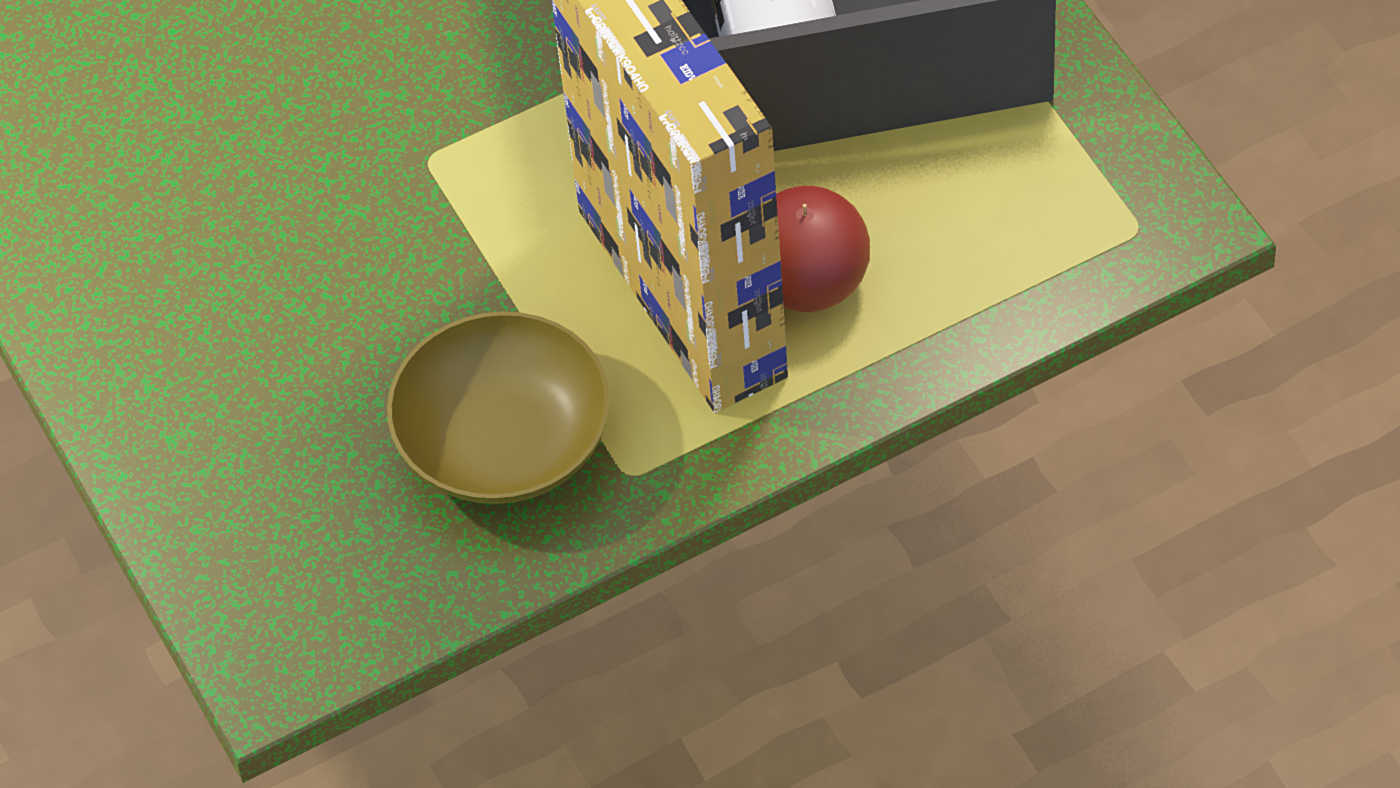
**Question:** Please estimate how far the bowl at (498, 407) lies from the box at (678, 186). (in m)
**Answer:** 0.26

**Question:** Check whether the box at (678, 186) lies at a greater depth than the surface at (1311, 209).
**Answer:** No

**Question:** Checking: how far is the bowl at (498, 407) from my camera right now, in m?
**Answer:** 2.87

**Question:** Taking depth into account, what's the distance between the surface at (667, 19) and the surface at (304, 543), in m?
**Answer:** 0.42

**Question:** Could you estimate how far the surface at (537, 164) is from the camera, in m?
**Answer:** 2.98

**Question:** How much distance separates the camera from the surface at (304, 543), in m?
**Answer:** 2.83

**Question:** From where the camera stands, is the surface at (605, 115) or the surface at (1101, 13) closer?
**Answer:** surface at (605, 115)

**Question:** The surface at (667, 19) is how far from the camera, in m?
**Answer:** 2.70

